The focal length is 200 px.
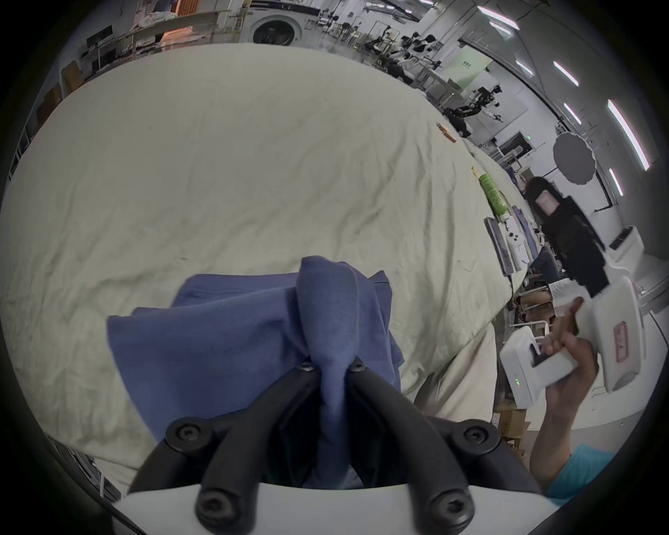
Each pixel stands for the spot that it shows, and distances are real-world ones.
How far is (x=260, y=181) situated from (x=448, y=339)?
308 millimetres

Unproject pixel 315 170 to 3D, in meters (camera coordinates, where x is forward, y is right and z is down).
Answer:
(0.220, -0.023, -0.119)

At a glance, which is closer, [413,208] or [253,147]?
[253,147]

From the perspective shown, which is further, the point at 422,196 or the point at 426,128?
the point at 426,128

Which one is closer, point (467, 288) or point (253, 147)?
point (253, 147)

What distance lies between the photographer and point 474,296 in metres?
0.284

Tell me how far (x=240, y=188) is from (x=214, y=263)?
82 millimetres

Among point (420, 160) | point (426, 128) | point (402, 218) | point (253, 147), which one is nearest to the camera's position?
point (253, 147)

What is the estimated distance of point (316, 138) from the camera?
240 millimetres

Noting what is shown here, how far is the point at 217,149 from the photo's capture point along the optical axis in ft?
0.578

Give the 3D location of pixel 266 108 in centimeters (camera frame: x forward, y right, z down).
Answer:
(22.5, -10.4, -24.3)

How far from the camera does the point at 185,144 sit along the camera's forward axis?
0.161 m

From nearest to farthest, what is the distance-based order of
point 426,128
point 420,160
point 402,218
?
1. point 402,218
2. point 420,160
3. point 426,128

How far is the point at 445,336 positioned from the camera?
0.764 feet

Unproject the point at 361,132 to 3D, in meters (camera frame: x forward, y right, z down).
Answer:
(0.289, 0.046, -0.235)

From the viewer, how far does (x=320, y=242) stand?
195 millimetres

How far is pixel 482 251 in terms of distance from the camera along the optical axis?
34.1cm

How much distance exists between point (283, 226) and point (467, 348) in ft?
1.260

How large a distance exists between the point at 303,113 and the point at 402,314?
0.330m

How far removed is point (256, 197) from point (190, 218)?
0.070 m

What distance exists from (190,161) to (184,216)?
7.4 centimetres

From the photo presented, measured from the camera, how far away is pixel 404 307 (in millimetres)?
224

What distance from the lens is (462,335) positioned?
9.70 inches
